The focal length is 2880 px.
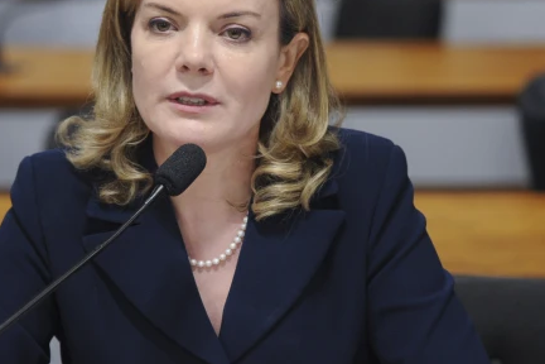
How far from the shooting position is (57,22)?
394 inches

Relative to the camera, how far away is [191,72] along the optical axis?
3569 mm

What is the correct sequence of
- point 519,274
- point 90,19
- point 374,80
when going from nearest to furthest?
point 519,274
point 374,80
point 90,19

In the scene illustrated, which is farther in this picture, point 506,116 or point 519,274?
point 506,116

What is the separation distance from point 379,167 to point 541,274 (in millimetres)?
982

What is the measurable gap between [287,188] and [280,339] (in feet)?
0.68

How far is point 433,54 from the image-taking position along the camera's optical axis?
8.36 meters

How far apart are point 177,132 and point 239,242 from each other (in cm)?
31

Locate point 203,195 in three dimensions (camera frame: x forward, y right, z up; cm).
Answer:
(385, -9, -2)

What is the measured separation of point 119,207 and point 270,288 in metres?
0.22

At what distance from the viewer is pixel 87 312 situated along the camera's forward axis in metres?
3.71

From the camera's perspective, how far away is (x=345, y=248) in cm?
379

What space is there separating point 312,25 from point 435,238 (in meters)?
1.51

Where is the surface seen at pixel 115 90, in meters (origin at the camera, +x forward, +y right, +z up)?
(3.92, -0.21, 0.12)

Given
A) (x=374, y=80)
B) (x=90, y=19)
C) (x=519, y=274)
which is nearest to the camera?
(x=519, y=274)

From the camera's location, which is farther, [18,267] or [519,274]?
[519,274]

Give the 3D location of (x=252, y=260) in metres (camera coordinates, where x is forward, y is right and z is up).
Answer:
(3.76, -0.03, -0.10)

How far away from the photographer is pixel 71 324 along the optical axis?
3.73m

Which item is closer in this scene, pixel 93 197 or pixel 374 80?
pixel 93 197

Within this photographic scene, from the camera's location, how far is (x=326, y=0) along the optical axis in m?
10.2

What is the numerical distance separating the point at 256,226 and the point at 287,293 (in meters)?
0.12

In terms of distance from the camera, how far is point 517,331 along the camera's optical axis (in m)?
4.14

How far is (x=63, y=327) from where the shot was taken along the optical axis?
3.76m
